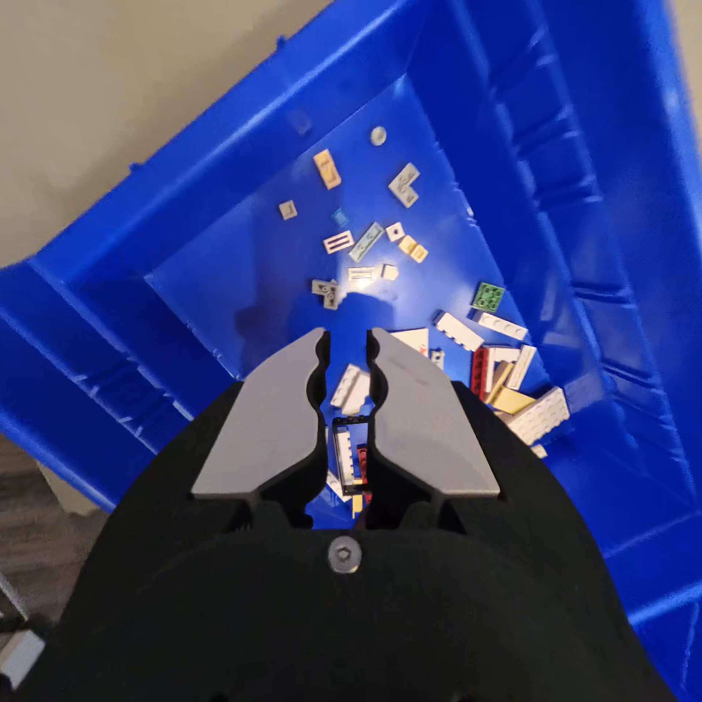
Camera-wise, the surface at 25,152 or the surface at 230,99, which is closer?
Looks like the surface at 230,99.

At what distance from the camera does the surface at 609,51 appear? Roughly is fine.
3 in.

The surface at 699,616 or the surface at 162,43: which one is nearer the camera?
The surface at 162,43 is closer to the camera.

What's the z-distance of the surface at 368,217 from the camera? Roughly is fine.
7 in, roughly.

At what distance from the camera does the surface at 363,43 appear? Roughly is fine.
Estimated at 4 in.

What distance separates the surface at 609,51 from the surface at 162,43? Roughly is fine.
7 in or so.

